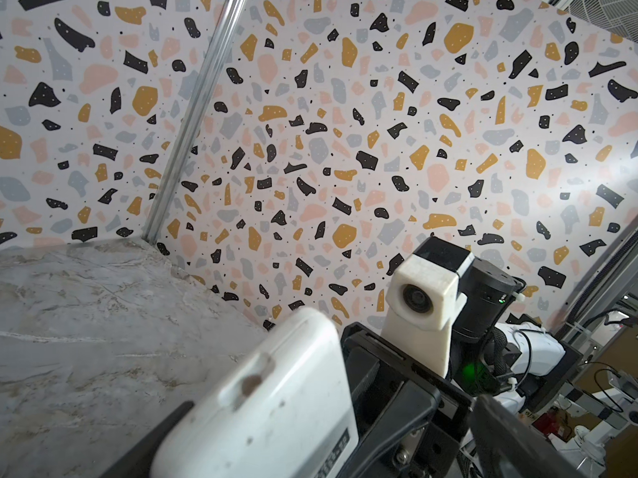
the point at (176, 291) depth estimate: 0.686 m.
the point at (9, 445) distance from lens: 0.320 m.
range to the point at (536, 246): 0.631 m.
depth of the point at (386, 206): 0.710 m.
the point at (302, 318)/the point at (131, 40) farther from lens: The point at (131, 40).
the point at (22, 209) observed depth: 0.568 m.
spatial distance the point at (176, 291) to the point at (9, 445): 0.378 m.
